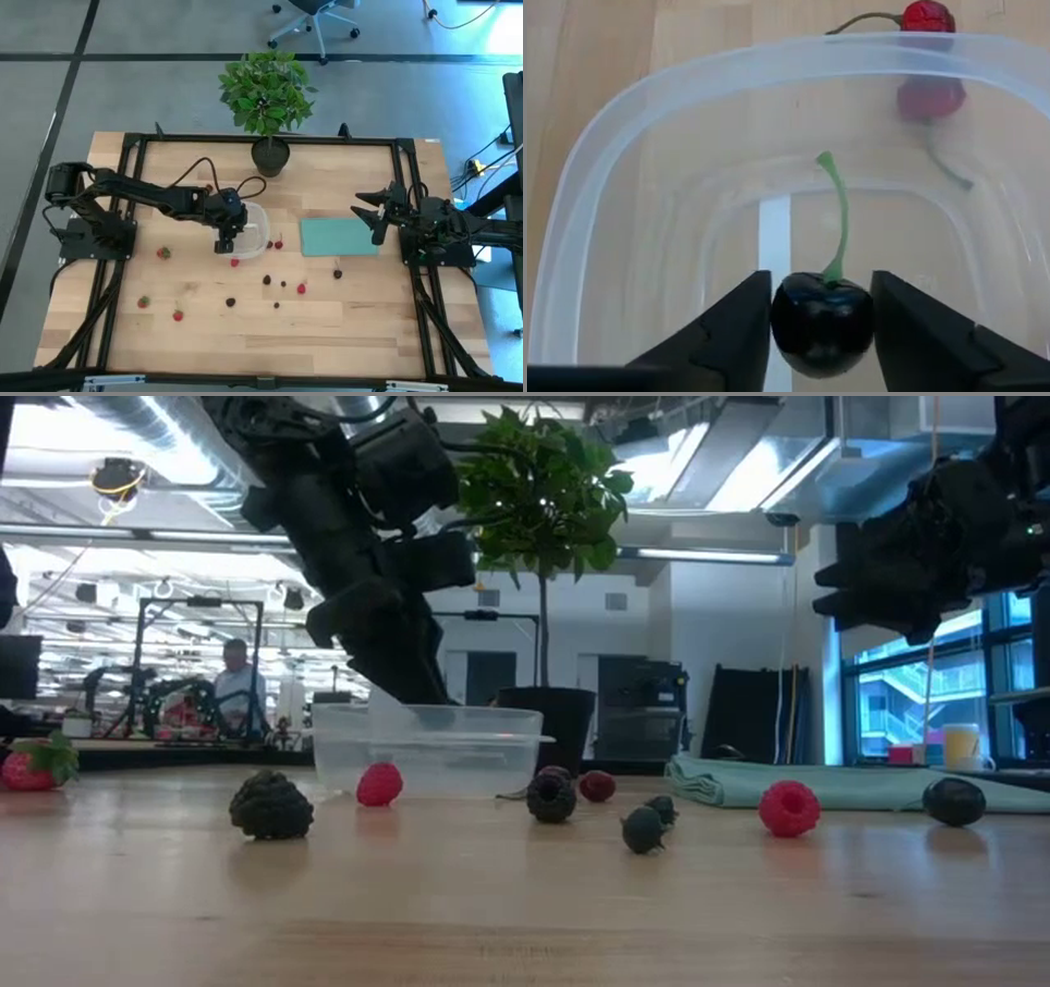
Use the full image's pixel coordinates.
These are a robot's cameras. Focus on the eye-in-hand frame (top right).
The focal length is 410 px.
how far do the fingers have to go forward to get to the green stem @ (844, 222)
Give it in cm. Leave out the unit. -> 4.3
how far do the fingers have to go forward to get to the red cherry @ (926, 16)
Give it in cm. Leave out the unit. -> 8.9
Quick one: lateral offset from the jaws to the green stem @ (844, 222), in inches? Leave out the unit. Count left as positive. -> -0.4
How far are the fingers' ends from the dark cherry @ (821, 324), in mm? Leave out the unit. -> 21
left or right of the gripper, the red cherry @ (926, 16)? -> right
